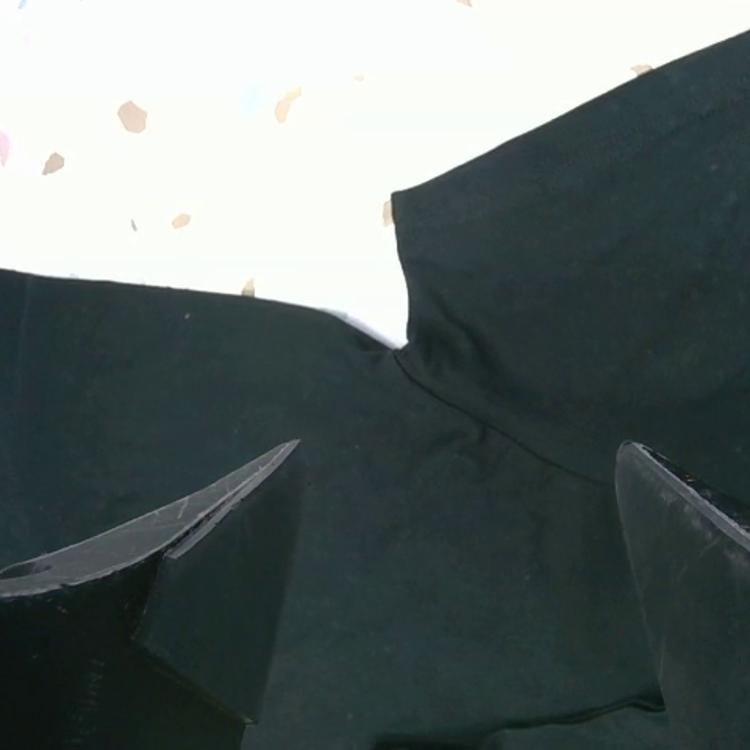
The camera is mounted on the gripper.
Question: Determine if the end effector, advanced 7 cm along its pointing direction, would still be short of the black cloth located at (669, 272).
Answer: Yes.

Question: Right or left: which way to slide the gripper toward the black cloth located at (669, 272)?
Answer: I'm going with right.

